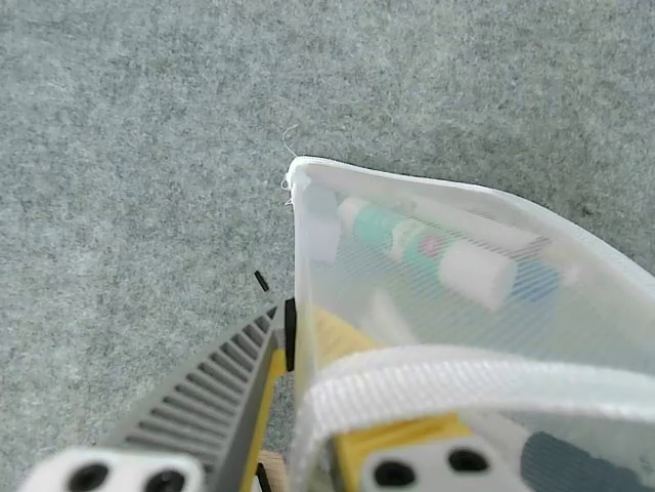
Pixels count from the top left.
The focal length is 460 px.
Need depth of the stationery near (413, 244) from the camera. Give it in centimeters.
23.8
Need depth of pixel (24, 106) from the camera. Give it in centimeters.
24.1
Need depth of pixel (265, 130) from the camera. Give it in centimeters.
26.0
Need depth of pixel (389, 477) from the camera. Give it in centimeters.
7.2
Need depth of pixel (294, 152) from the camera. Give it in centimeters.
26.3
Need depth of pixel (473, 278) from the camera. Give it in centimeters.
22.8
